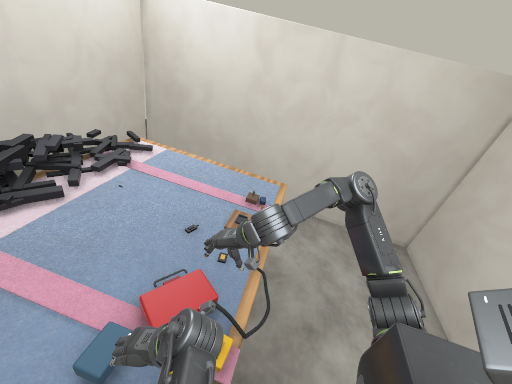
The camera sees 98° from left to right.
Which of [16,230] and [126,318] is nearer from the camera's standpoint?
[126,318]

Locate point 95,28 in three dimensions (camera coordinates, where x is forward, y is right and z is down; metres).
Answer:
(1.766, -1.269, -1.293)

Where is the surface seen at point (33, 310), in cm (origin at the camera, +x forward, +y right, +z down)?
(69.1, -68.9, 36.7)

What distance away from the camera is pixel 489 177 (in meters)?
1.846

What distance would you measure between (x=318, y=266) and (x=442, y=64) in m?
1.955

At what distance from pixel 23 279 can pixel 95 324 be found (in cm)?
31.6

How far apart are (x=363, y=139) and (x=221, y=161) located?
1.560 m

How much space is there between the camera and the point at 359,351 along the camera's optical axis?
4.985 feet

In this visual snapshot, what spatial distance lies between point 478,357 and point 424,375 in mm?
139

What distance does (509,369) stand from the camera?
8.32 inches

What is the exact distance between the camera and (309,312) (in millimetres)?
1678

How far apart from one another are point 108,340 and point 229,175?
1.197 meters

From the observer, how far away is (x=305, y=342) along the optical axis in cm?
149.1

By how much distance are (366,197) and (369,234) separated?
3.66 inches

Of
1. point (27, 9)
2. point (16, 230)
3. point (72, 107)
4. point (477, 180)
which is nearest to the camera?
point (16, 230)

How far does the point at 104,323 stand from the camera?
698 mm

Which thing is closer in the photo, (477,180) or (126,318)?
(126,318)

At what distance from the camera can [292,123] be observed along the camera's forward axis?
2277 millimetres

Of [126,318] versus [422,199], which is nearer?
[126,318]

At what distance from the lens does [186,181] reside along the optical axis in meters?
1.460

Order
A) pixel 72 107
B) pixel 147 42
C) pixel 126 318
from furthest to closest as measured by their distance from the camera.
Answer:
pixel 147 42
pixel 72 107
pixel 126 318

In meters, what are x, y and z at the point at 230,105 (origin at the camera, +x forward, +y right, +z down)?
(2.346, -0.268, -0.909)

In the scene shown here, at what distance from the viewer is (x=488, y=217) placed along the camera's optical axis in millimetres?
1741
